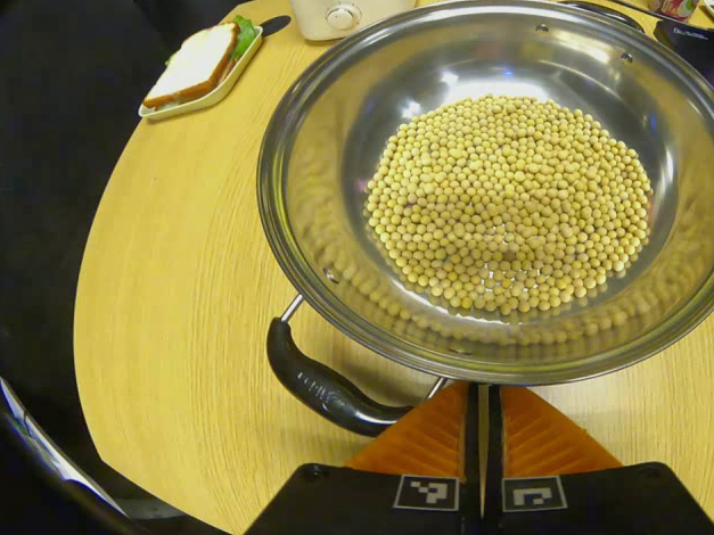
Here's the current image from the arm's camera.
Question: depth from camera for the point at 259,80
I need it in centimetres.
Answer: The camera is 31.8 cm from the point at 259,80.

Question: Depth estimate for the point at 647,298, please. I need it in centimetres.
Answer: Its depth is about 12.3 cm.

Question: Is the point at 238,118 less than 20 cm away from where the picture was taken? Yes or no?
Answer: no

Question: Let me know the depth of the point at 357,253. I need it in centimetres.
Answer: 18.8 cm or so.

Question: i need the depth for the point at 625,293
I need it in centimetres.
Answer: Estimated at 14.1 cm.

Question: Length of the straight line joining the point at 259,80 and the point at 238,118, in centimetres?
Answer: 6.0 cm or so.

